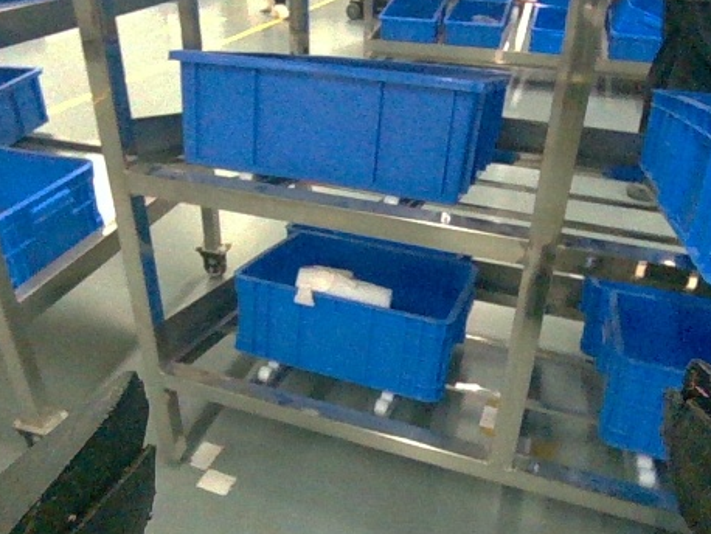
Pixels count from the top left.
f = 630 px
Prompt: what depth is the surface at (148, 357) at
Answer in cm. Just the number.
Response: 118.9

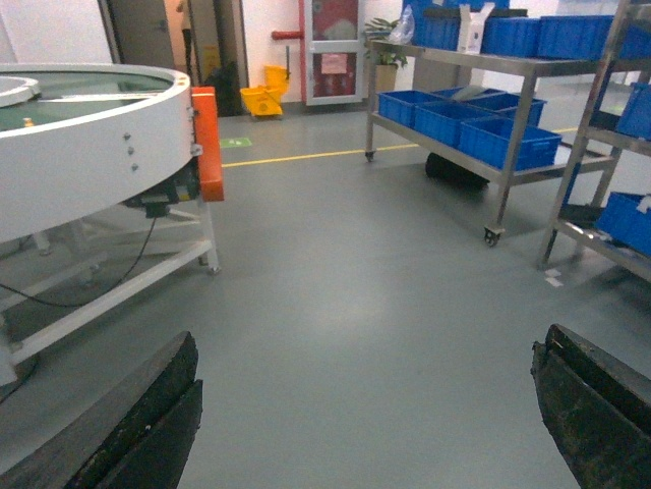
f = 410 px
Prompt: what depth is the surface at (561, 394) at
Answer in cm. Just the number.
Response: 9.0

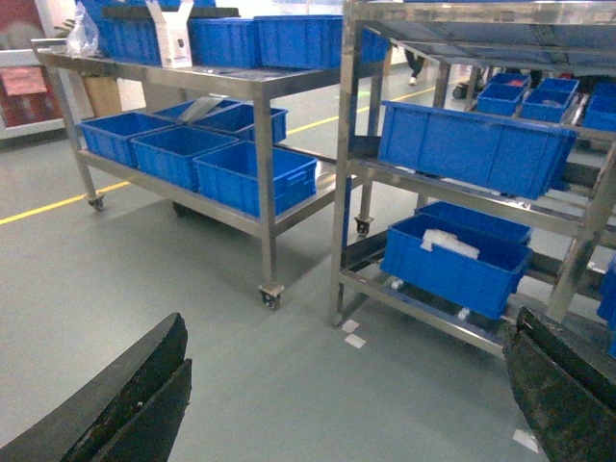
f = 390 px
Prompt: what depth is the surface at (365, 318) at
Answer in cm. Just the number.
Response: 157.0

